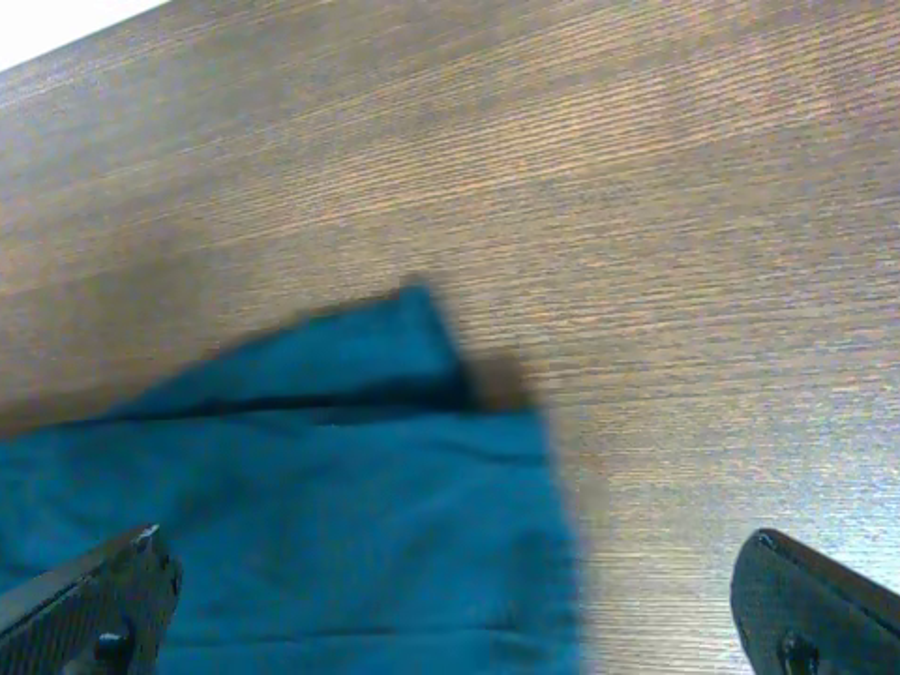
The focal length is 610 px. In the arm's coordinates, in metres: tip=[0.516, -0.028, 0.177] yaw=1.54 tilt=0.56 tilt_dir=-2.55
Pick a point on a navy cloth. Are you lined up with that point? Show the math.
Navy cloth: at (349, 497)
Where the gripper would land: (599, 421)
Error right in the picture ≈ -0.122 m
Error up in the picture ≈ -0.043 m
Picture right, in the arm's axes = (cos(yaw), sin(yaw)) = (cos(1.54), sin(1.54)) = (0.031, 1.000)
Picture up, in the arm's axes = (-sin(yaw), cos(yaw)) = (-1.000, 0.031)
Move = error right * picture right + error up * picture up = -0.122 * (0.031, 1.000) + (-0.043) * (-1.000, 0.031) = (0.039, -0.123) m
New position = tip + move = (0.516, -0.028) + (0.039, -0.123) = (0.555, -0.151) m
Length of the move = sqrt(0.039^2 + (-0.123)^2) = 0.129 m
Lined up (within 0.02 m)? 0.129 >= 0.02, so no
